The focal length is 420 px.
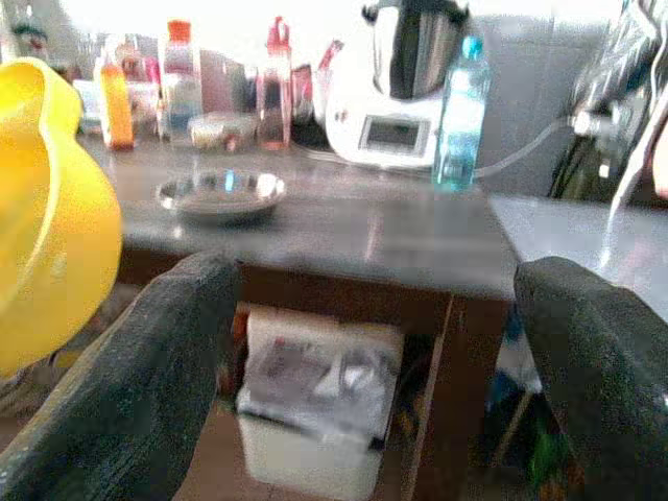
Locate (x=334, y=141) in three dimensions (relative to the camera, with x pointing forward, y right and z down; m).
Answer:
(0.812, 0.007, -0.198)

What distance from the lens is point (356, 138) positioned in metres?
0.803

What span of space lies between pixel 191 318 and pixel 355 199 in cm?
56.2

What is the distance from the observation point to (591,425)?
0.235 ft

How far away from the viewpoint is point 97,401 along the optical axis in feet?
0.179

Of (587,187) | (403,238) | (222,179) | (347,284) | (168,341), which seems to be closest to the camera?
(168,341)

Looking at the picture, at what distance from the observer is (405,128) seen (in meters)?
0.789

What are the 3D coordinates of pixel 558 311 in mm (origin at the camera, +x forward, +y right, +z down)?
(81, 44, 13)

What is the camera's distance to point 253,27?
993 millimetres

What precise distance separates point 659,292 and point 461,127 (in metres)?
0.362

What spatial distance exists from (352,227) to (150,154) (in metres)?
0.513

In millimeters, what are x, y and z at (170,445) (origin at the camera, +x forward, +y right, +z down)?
(65, -25, 31)

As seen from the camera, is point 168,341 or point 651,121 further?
point 651,121

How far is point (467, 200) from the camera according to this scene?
65.3cm

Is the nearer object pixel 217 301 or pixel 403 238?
pixel 217 301

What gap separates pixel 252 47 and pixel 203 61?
0.423 ft

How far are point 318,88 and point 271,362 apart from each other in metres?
0.649

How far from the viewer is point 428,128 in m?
0.779

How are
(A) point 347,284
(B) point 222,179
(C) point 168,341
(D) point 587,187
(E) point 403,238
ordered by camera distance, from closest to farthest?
(C) point 168,341 < (A) point 347,284 < (E) point 403,238 < (B) point 222,179 < (D) point 587,187

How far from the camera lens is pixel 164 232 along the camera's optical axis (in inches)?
18.80

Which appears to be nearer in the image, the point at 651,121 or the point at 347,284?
the point at 347,284

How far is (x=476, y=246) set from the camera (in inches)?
19.04

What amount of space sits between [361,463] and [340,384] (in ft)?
0.547
